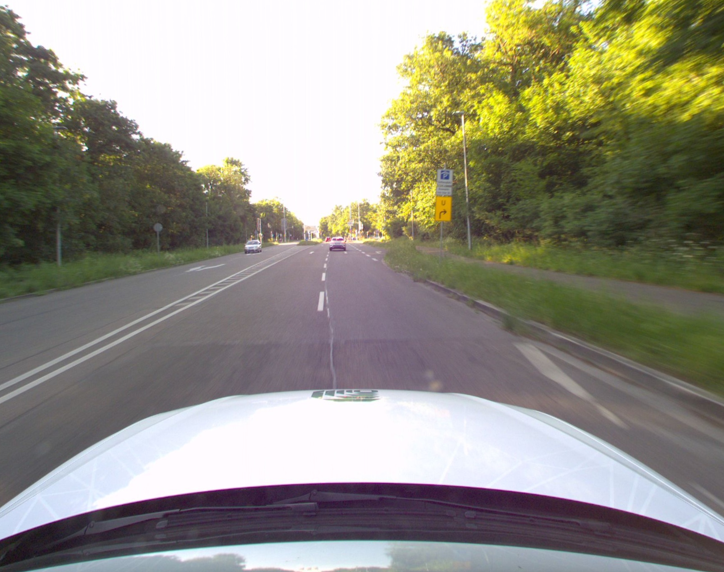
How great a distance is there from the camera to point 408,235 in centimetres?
6623

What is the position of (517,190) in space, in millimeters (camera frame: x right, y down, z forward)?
(8110, -5058, 21395)

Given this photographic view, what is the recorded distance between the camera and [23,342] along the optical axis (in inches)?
239

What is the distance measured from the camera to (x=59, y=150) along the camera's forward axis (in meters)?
21.3

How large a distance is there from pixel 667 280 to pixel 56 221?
2808 cm

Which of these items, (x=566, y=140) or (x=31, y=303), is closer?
(x=31, y=303)

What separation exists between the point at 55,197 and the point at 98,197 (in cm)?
859

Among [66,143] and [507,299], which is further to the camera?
[66,143]

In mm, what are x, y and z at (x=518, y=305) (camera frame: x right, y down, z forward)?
(2515, 262, 6816)

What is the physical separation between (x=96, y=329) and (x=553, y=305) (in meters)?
7.44

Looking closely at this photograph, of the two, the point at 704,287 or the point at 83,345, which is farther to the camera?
the point at 704,287

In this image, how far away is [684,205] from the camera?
10.7 m

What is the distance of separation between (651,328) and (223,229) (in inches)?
2703

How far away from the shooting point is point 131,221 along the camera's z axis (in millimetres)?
34993

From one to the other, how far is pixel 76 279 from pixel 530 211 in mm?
19761

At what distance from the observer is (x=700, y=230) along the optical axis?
10958 mm

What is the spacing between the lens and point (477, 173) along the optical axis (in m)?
26.5

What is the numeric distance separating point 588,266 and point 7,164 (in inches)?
993

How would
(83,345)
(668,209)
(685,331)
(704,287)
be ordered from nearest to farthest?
(685,331), (83,345), (704,287), (668,209)

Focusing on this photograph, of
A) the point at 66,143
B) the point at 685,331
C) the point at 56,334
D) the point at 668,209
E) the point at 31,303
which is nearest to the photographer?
the point at 685,331

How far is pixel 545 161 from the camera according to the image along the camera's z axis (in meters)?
20.8

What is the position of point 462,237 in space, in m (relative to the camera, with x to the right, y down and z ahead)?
(7.90, -3.95, 32.67)

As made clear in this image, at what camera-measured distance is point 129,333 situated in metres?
6.43
